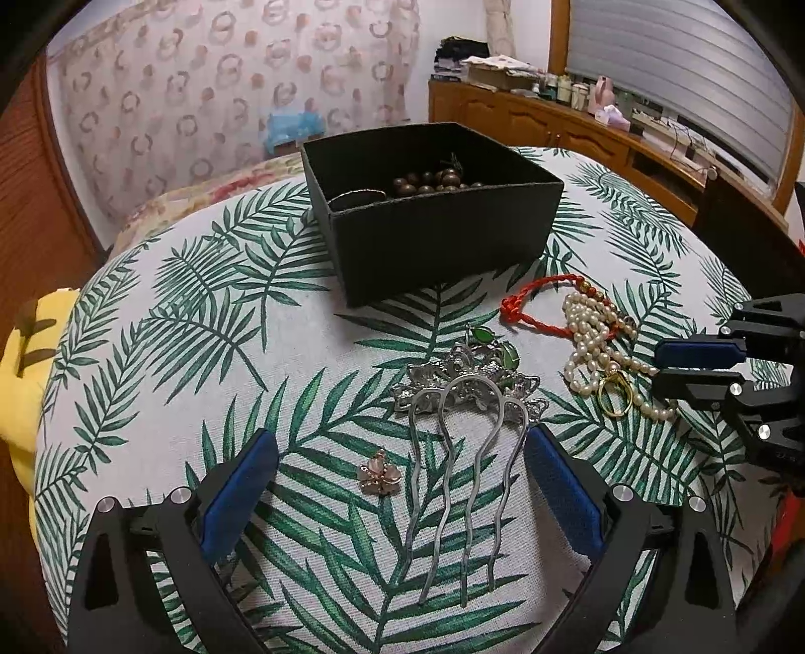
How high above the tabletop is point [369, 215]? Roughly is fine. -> around 5cm
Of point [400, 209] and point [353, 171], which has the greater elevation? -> point [400, 209]
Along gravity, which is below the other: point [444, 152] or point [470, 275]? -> point [470, 275]
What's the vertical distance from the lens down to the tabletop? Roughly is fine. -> around 12cm
